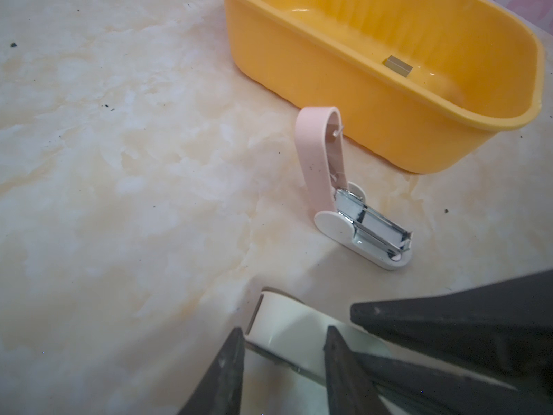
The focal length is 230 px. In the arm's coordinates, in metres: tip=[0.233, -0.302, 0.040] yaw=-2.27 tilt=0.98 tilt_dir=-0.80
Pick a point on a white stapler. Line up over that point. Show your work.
White stapler: pixel (283, 320)
Going straight down, the gripper lands at: (279, 341)
Gap right in the image ≈ 0.002 m
Gap up in the image ≈ 0.008 m
Image right, in the arm's axes = (cos(yaw), sin(yaw)) = (cos(-2.27), sin(-2.27)) = (-0.644, -0.765)
Image up, in the arm's axes = (-sin(yaw), cos(yaw)) = (0.765, -0.644)
Move = gap right × image right + gap up × image up = 0.002 × (-0.644, -0.765) + 0.008 × (0.765, -0.644) = (0.005, -0.007) m
New position = tip + move = (0.233, -0.302) + (0.005, -0.007) = (0.238, -0.309) m
Distance to move = √(0.005² + (-0.007)²) = 0.009 m
Lined up already (within 0.02 m)? 0.009 < 0.02, so yes
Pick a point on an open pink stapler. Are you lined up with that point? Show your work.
Open pink stapler: pixel (318, 154)
Going straight down, the gripper lands at: (279, 341)
Gap right in the image ≈ 0.015 m
Gap up in the image ≈ 0.071 m
Image right, in the arm's axes = (cos(yaw), sin(yaw)) = (cos(-2.27), sin(-2.27)) = (-0.644, -0.765)
Image up, in the arm's axes = (-sin(yaw), cos(yaw)) = (0.765, -0.644)
Move = gap right × image right + gap up × image up = 0.015 × (-0.644, -0.765) + 0.071 × (0.765, -0.644) = (0.045, -0.057) m
New position = tip + move = (0.233, -0.302) + (0.045, -0.057) = (0.278, -0.359) m
Distance to move = √(0.045² + (-0.057)²) = 0.073 m
Lined up (within 0.02 m)? 0.073 ≥ 0.02, so no
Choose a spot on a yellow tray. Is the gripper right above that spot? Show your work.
Yellow tray: pixel (354, 90)
Going straight down, the gripper lands at: (279, 341)
Gap right in the image ≈ 0.049 m
Gap up in the image ≈ 0.137 m
Image right, in the arm's axes = (cos(yaw), sin(yaw)) = (cos(-2.27), sin(-2.27)) = (-0.644, -0.765)
Image up, in the arm's axes = (-sin(yaw), cos(yaw)) = (0.765, -0.644)
Move = gap right × image right + gap up × image up = 0.049 × (-0.644, -0.765) + 0.137 × (0.765, -0.644) = (0.073, -0.126) m
New position = tip + move = (0.233, -0.302) + (0.073, -0.126) = (0.306, -0.428) m
Distance to move = √(0.073² + (-0.126)²) = 0.146 m
Lined up (within 0.02 m)? 0.146 ≥ 0.02, so no
